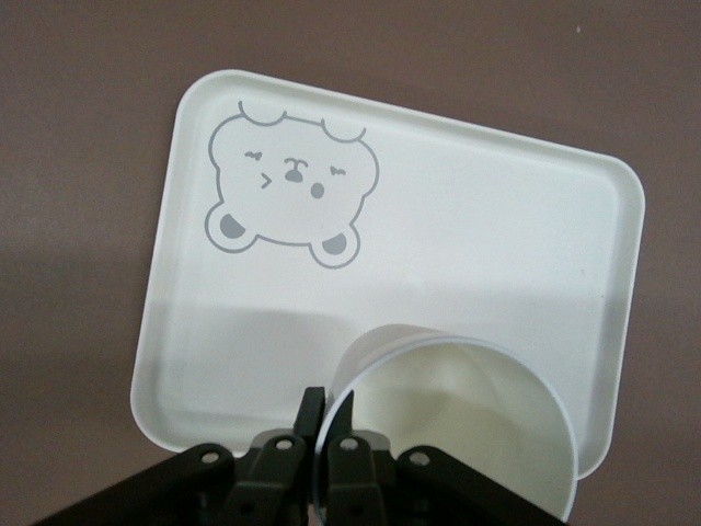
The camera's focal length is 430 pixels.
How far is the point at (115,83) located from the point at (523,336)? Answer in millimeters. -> Estimated: 298 millimeters.
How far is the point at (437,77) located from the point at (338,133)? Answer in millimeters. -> Estimated: 77 millimeters.
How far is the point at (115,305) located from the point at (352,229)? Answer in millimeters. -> Estimated: 146 millimeters.
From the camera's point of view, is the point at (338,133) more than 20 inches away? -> No
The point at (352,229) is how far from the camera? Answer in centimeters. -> It's about 26.5 centimeters away.
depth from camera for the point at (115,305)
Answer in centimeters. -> Its depth is about 24.4 centimeters.
